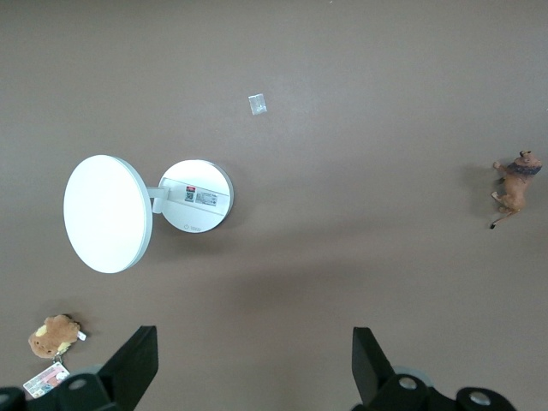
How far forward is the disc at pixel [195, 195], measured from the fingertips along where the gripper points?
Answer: 14.8in
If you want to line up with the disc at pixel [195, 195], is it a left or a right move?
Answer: left
